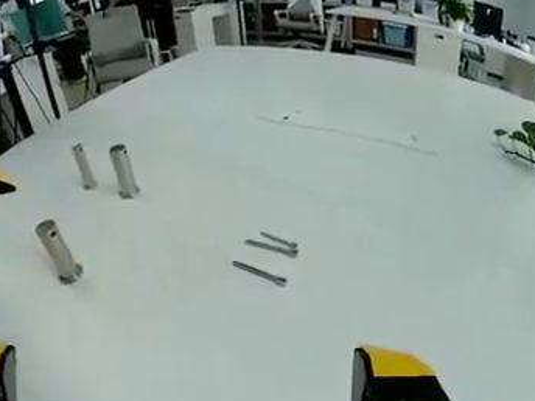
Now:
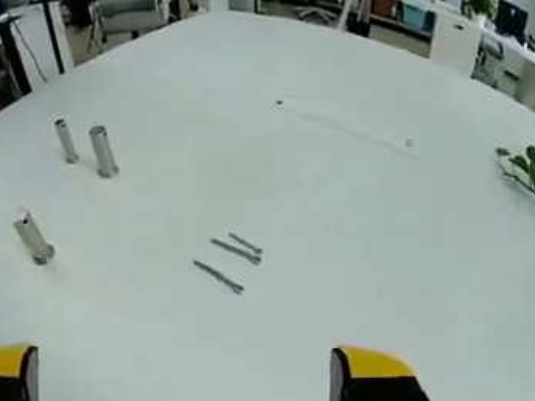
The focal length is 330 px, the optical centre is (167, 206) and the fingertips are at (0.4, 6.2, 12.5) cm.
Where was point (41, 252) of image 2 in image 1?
[68, 271]
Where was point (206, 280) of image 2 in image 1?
[247, 278]
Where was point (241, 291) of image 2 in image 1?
[285, 283]
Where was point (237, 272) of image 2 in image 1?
[277, 267]
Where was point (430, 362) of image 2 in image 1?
[457, 338]
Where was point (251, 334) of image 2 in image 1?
[302, 323]
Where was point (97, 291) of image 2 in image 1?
[132, 302]
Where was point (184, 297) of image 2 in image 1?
[227, 296]
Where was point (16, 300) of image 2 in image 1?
[43, 320]
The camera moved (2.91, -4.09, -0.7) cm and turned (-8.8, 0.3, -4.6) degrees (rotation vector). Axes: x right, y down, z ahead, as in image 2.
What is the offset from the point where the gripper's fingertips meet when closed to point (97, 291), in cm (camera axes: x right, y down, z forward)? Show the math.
In image 1: (132, 302)
Lens distortion: small
Corrected for the turn = (132, 302) rotated by (8.8, -0.3, 4.6) degrees = (126, 246)
Parallax in y = 246 - 291 = -45 px
Pixels from centre = 246 - 206 = 40 px
Depth = (focal length * move down - pixels from centre * move ahead) / parallax = (330 * (-4.09) - 40 * (-0.7)) / (-45) = (-1349.7 - (-28)) / (-45) = -1321.7 / (-45) = 29.4 cm
Right of the camera: about -6.5 cm
Down from the camera: about 7.9 cm
From the fingertips = (right, down, depth) - fingertips = (-6.5, 7.9, 29.4) - (0.4, 6.2, 12.5) = (-6.9, 1.7, 16.9) cm
Between the fingers? no
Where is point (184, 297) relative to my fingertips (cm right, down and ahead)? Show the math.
In image 1: (227, 296)
Lens distortion: small
Corrected for the turn = (227, 296) rotated by (8.8, -0.3, 4.6) degrees = (218, 248)
Parallax in y = 248 - 297 = -49 px
Pixels from centre = 248 - 206 = 42 px
Depth = (focal length * move down - pixels from centre * move ahead) / parallax = (330 * (-4.09) - 42 * (-0.7)) / (-49) = (-1349.7 - (-29.4)) / (-49) = -1320.3 / (-49) = 26.9 cm
Right of the camera: about 1.4 cm
Down from the camera: about 7.7 cm
From the fingertips = (right, down, depth) - fingertips = (1.4, 7.7, 26.9) - (0.4, 6.2, 12.5) = (1.0, 1.5, 14.4) cm
Between the fingers? no
